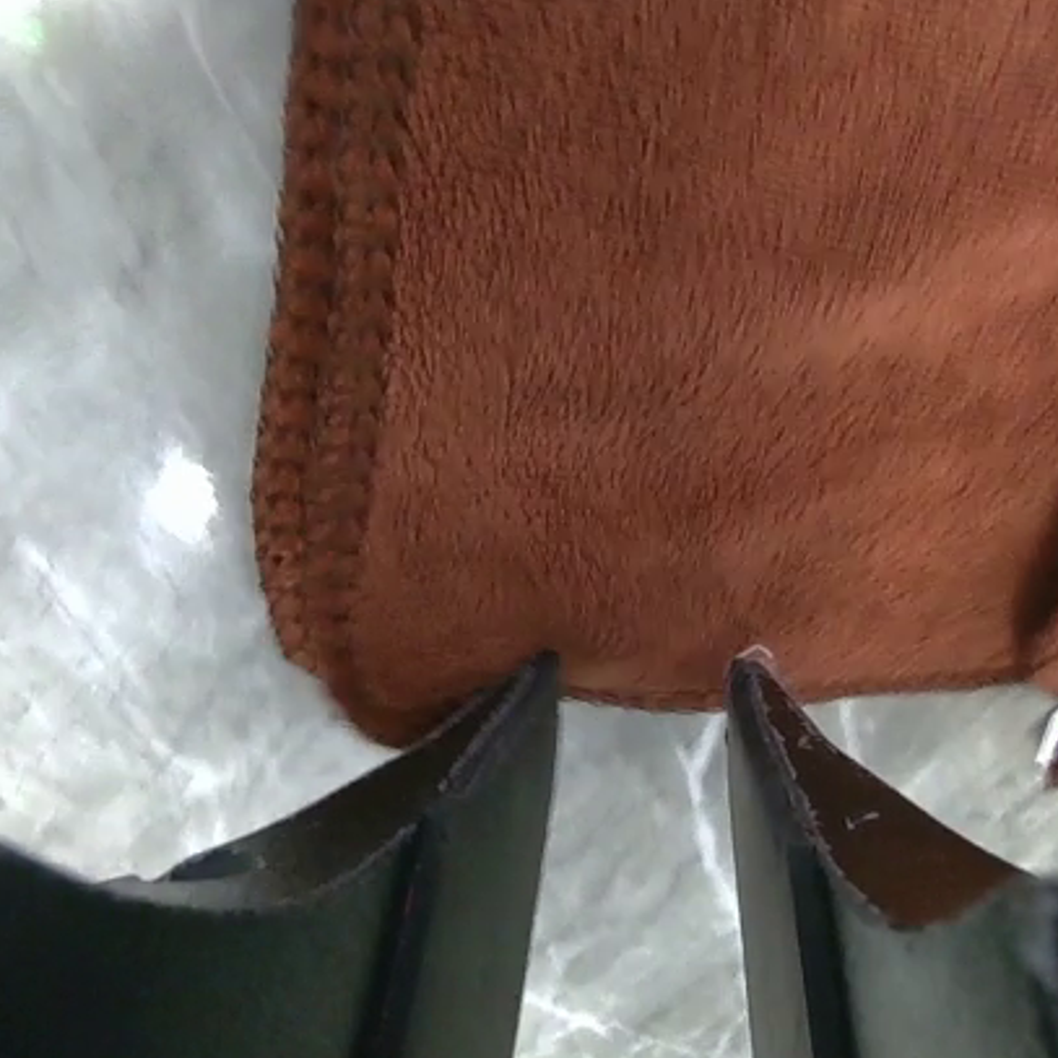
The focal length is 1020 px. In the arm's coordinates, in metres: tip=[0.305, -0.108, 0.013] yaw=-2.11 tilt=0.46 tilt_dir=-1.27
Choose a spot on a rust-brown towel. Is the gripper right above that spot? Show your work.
Rust-brown towel: pixel (898, 305)
Spot straight below the gripper: (630, 665)
Offset right in the picture ~ 0.036 m
Offset up in the picture ~ 0.052 m
Picture right, in the arm's axes = (cos(yaw), sin(yaw)) = (cos(-2.11), sin(-2.11)) = (-0.513, -0.858)
Picture up, in the arm's axes = (-sin(yaw), cos(yaw)) = (0.858, -0.513)
Move = offset right * picture right + offset up * picture up = 0.036 * (-0.513, -0.858) + 0.052 * (0.858, -0.513) = (0.026, -0.058) m
Target = tip + move = (0.305, -0.108) + (0.026, -0.058) = (0.331, -0.166) m
Length of the move = sqrt(0.026**2 + (-0.058)**2) = 0.064 m
Lined up (within 0.02 m)? 0.064 >= 0.02, so no
